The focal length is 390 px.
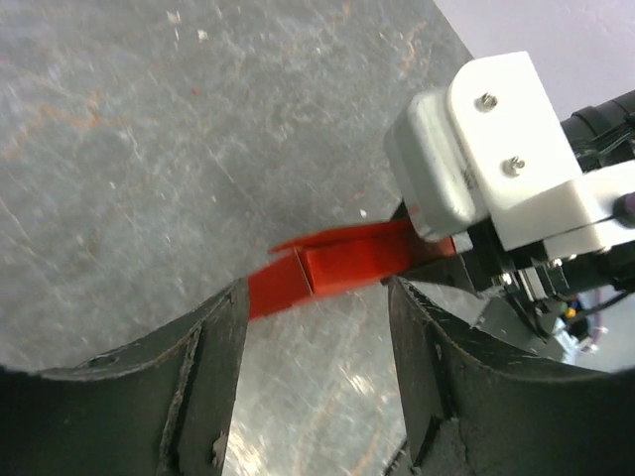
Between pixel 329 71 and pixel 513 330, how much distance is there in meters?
0.330

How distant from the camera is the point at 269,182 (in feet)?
0.989

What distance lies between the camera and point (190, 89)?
294 mm

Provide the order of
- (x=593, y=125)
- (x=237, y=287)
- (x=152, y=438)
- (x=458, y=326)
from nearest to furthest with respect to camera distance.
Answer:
(x=152, y=438), (x=458, y=326), (x=237, y=287), (x=593, y=125)

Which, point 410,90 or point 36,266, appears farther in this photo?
point 410,90

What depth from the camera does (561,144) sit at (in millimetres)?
107

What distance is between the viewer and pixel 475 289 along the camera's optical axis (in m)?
0.172

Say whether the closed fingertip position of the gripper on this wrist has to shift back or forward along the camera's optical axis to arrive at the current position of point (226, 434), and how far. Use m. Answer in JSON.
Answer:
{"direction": "back", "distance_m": 0.034}

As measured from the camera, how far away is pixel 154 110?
0.269 meters

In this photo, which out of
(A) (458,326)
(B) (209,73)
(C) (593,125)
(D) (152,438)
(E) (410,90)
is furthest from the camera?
(E) (410,90)

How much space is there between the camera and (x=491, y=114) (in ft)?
0.358

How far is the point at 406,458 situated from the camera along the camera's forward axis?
0.897 feet

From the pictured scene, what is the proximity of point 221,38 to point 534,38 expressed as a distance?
53.3 centimetres

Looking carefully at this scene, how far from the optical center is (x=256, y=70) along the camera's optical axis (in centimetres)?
34.3

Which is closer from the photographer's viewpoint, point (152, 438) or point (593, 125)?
point (152, 438)

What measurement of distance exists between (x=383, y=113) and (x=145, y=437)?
416 millimetres

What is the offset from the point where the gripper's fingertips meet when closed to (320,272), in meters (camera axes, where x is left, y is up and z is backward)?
(-0.001, 0.003, -0.043)

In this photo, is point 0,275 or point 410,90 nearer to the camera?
point 0,275

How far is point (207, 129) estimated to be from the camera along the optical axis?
289mm

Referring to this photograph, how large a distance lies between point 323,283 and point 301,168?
159 millimetres

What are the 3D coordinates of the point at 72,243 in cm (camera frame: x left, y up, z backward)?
(13.6, -0.2, -20.9)

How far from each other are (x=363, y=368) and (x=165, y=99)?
242mm

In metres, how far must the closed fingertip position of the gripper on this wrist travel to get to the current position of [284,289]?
0.051

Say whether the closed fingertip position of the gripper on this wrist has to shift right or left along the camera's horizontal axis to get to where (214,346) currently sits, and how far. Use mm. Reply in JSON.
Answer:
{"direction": "left", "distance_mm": 26}

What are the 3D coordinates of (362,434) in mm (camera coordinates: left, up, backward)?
(-26, -133, -262)

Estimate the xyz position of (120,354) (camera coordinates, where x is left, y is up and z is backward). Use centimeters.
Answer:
(4.2, -2.4, -8.0)

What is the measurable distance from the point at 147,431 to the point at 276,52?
1.218ft
